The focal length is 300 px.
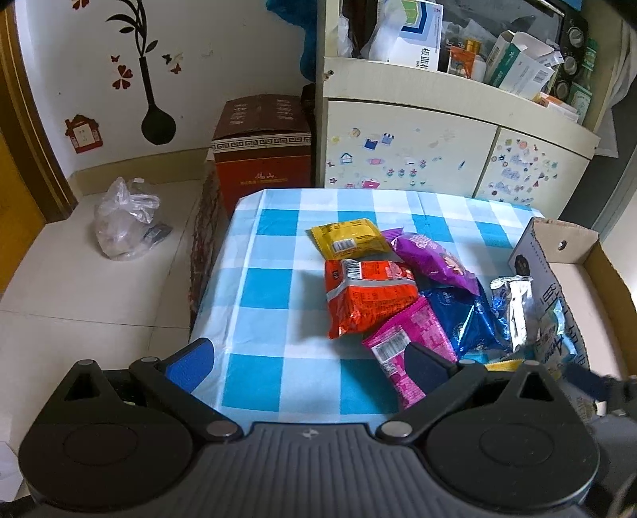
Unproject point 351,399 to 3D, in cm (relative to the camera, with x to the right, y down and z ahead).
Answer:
(3.8, 11.5, 25.0)

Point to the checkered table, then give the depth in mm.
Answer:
(279, 255), 359 mm

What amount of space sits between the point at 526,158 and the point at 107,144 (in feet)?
3.924

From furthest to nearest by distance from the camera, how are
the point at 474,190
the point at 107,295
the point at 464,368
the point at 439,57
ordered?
the point at 107,295 → the point at 474,190 → the point at 439,57 → the point at 464,368

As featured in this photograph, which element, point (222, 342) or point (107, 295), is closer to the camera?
point (222, 342)

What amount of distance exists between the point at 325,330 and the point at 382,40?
0.350 m

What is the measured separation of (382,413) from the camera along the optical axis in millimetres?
240

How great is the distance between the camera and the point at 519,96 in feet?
0.975

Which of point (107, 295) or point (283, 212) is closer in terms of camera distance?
point (283, 212)

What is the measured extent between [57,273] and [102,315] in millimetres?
311

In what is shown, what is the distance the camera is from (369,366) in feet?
0.887

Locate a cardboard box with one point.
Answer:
[577,255]

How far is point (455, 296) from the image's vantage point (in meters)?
0.273

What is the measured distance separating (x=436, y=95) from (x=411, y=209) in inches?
6.86

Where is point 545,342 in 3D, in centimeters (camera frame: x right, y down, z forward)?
(25.9, 7.6, 24.2)

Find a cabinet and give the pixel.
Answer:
(410, 144)

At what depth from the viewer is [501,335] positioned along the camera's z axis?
0.257 meters

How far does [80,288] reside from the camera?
656 millimetres

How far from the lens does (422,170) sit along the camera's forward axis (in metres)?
0.415

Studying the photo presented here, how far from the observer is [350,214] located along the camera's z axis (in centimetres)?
40.7
